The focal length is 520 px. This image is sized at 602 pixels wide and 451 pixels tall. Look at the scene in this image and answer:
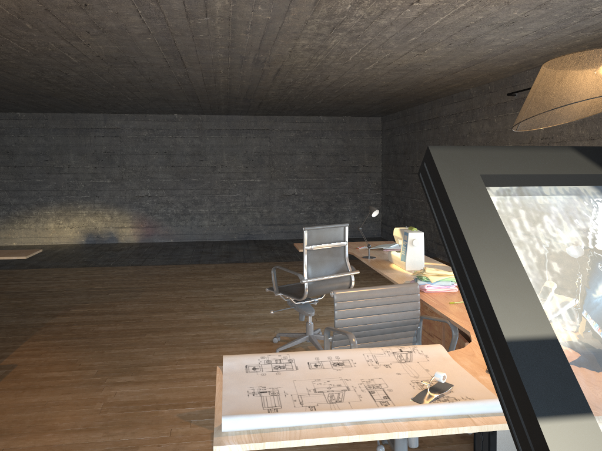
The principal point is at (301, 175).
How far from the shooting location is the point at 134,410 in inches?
122

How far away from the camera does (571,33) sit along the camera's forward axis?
415 cm

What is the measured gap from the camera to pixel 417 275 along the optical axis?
304cm

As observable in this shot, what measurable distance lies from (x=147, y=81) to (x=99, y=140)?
4.50 meters

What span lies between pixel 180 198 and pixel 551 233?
12.8 metres

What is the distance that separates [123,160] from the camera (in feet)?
34.2

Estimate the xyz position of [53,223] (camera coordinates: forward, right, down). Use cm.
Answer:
(1025, -488, 96)

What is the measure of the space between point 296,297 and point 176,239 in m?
7.20

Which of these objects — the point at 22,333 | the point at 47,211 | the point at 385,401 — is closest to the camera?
the point at 385,401

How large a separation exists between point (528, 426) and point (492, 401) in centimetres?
153

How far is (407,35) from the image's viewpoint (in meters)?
4.20

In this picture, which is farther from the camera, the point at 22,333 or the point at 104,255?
the point at 104,255

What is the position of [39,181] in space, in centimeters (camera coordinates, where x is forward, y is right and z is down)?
(1020, -515, 13)

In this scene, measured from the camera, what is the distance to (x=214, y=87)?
22.7 feet

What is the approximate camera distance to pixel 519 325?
19 cm

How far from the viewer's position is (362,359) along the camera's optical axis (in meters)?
1.92

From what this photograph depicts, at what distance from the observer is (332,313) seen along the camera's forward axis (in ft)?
16.8

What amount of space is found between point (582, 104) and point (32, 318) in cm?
498

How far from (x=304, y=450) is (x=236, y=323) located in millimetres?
2231

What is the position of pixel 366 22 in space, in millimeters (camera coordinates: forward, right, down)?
(3813, 482, -1122)

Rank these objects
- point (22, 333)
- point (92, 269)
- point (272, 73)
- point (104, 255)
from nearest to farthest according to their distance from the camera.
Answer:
point (22, 333)
point (272, 73)
point (92, 269)
point (104, 255)

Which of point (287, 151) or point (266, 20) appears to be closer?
point (266, 20)

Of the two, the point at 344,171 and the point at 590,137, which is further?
the point at 344,171
